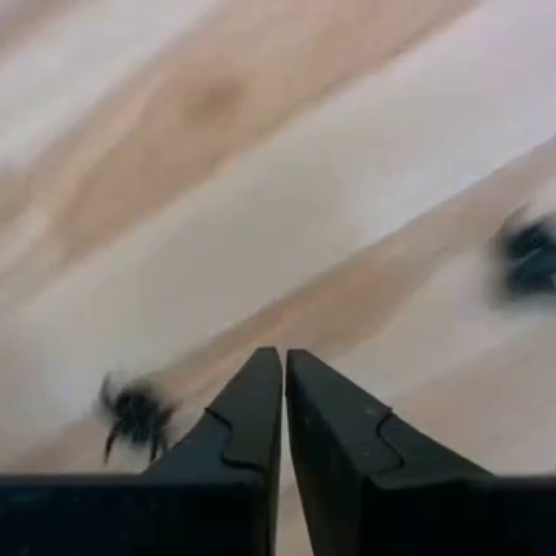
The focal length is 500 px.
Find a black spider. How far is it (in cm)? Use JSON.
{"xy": [138, 411], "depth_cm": 17.2}
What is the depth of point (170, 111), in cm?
15.8
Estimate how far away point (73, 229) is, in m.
0.167
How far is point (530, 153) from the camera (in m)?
0.145
